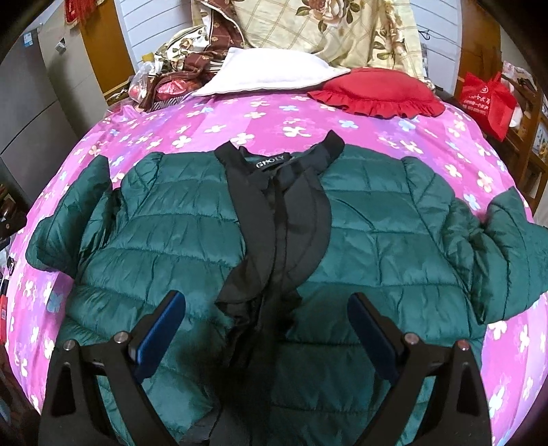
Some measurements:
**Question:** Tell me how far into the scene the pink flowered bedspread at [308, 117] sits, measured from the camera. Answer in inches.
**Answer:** ~14.3 inches.

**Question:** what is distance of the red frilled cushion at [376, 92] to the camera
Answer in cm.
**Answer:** ~34.3 centimeters.

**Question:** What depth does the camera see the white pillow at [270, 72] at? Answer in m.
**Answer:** ~0.439 meters.

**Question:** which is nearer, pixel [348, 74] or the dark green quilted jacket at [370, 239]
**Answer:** The dark green quilted jacket at [370, 239].

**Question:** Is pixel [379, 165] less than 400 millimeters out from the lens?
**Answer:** Yes.

